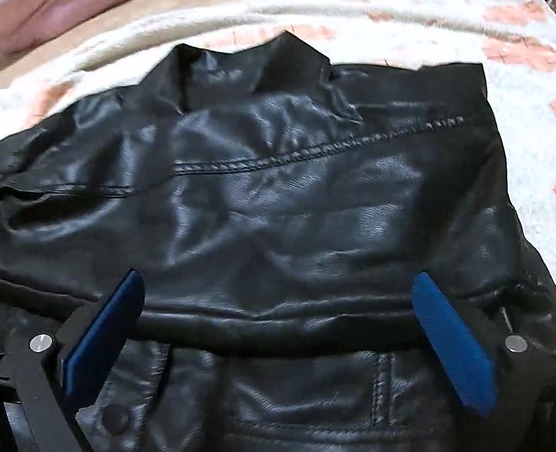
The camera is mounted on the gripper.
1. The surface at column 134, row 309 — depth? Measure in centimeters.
10.2 cm.
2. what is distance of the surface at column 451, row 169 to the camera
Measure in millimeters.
165 mm.
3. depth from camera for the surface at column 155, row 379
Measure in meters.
0.147 m.
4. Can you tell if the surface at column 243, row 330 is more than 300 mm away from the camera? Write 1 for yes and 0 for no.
0
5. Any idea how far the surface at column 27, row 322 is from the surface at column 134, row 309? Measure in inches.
5.8 in.
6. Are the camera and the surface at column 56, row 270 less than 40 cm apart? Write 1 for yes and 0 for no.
1
